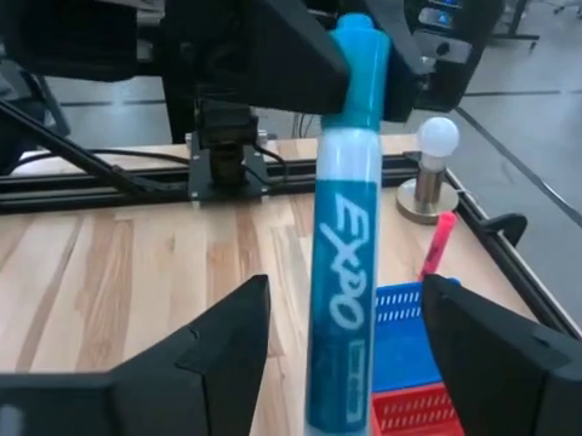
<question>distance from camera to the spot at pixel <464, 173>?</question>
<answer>That's 2270 mm.</answer>
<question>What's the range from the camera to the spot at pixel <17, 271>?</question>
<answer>The depth is 512 mm.</answer>
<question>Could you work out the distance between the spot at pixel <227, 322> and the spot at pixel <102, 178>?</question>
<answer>My estimate is 572 mm.</answer>
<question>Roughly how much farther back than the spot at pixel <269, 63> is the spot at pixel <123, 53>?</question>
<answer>Close to 38 mm.</answer>
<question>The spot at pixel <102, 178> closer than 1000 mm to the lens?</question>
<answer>Yep.</answer>
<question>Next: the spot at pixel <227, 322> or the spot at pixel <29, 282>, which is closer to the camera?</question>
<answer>The spot at pixel <227, 322>, I think.</answer>
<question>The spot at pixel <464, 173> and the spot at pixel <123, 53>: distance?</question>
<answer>2397 mm or so.</answer>
